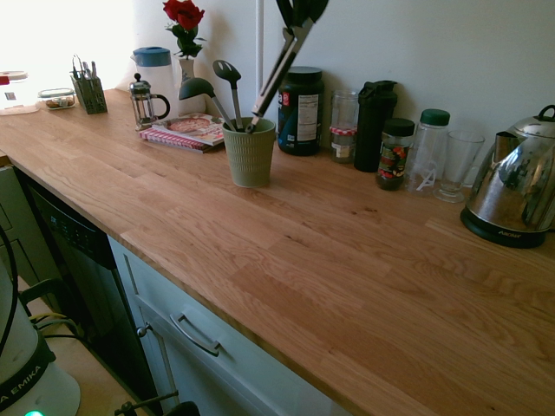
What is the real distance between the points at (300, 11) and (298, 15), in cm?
0.8
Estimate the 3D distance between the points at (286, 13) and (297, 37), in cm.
4.5
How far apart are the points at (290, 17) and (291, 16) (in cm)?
0.4
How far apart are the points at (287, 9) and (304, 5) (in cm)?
3.3
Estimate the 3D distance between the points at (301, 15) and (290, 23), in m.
0.03
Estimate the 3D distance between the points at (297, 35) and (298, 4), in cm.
5.5
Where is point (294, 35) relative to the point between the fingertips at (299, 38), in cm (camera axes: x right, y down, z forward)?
-1.0, -0.3, -0.8
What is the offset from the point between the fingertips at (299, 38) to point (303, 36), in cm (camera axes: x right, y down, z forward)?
0.7, 0.2, -1.1
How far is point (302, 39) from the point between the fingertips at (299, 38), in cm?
1.4
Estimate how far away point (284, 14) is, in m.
0.62
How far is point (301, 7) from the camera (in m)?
0.59
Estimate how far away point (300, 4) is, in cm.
58.7
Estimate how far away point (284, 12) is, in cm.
61.8
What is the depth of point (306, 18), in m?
0.62
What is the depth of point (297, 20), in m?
0.61
